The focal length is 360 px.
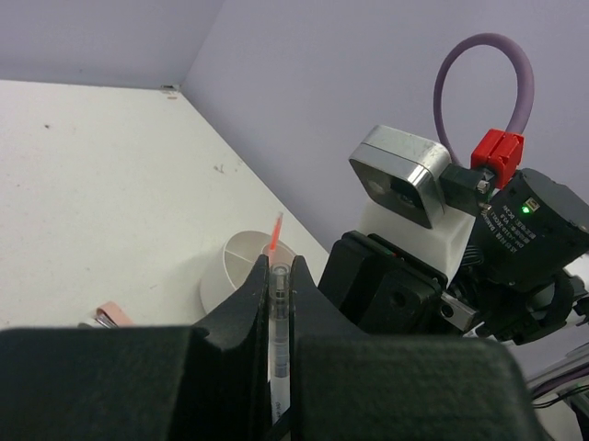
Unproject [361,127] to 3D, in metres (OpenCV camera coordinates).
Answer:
(0.126, -0.200, 0.744)

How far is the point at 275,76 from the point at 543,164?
56.2 centimetres

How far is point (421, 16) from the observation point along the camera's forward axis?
64.5 centimetres

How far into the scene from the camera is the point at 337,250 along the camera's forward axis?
18.6 centimetres

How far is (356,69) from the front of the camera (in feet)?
2.362

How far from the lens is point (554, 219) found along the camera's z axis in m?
0.185

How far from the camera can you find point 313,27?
2.424 feet

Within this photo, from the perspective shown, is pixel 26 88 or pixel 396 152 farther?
pixel 26 88

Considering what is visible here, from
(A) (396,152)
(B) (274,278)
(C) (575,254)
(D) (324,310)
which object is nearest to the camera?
(D) (324,310)

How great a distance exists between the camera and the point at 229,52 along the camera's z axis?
843mm

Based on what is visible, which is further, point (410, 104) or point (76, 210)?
point (410, 104)

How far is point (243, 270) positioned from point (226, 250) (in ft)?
0.120

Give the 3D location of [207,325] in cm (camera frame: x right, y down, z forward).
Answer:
(-2.0, 2.2, 7.7)

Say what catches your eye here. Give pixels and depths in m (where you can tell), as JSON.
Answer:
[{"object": "round white divided container", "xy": [231, 276]}, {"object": "orange pen", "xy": [274, 234], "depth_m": 0.488}]

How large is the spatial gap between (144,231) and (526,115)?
0.509 metres

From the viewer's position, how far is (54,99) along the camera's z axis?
0.603 meters

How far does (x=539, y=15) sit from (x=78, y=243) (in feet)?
2.515

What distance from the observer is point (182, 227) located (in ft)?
1.933
